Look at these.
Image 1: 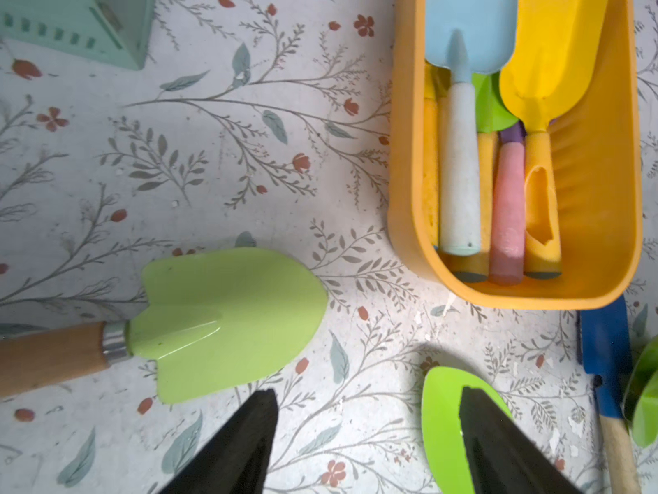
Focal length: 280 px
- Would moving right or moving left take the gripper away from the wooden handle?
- right
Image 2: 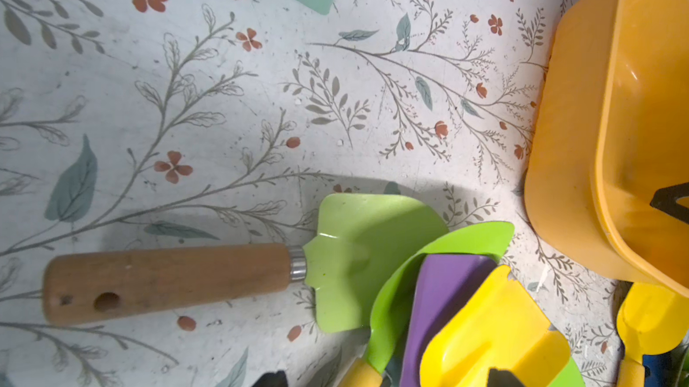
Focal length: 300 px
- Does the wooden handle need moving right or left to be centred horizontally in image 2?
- right
